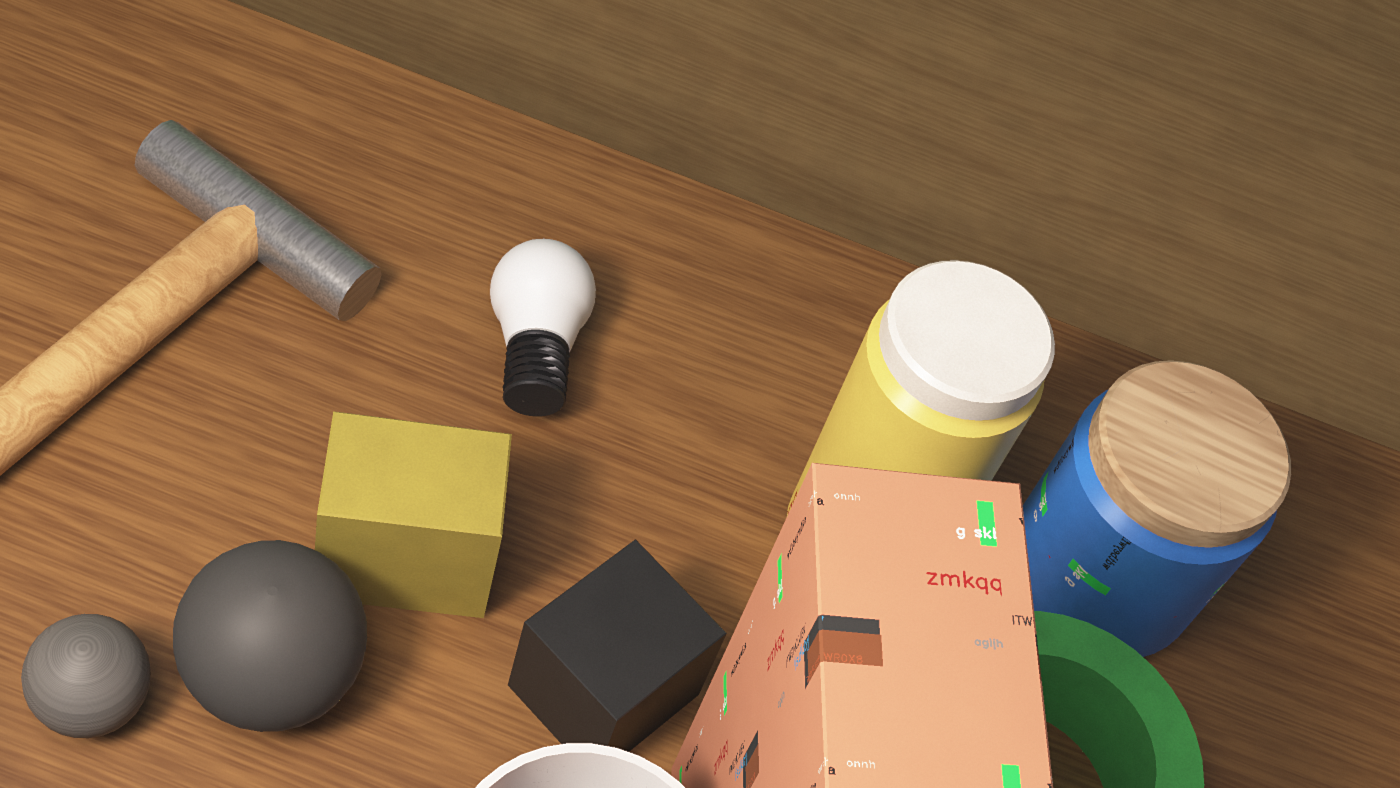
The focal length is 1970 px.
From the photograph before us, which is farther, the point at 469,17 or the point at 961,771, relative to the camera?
the point at 469,17

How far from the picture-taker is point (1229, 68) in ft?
6.885

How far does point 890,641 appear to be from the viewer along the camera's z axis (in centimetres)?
52.4

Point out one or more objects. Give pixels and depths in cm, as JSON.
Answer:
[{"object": "ball", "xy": [269, 635], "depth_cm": 66.0}, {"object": "bulb", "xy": [540, 320], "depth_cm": 78.7}]

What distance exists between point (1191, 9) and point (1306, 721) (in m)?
1.480

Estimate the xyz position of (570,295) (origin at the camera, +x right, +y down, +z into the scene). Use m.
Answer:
(-0.052, -0.040, 0.795)

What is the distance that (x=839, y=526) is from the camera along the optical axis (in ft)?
1.774

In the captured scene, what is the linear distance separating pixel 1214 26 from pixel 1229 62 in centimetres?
5.2

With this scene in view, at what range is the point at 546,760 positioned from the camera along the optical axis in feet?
1.996

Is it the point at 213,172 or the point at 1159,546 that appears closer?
the point at 1159,546

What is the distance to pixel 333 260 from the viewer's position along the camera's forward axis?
794 mm

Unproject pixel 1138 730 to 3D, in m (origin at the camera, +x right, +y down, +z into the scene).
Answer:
(0.162, 0.124, 0.729)

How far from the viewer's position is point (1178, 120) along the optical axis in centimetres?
204.0

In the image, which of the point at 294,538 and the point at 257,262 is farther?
the point at 257,262

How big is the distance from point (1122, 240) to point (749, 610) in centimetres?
139.1

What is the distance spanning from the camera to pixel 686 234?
0.871 metres

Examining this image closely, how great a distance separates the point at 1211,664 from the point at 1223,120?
135.5 cm

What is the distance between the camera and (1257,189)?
200.7 centimetres
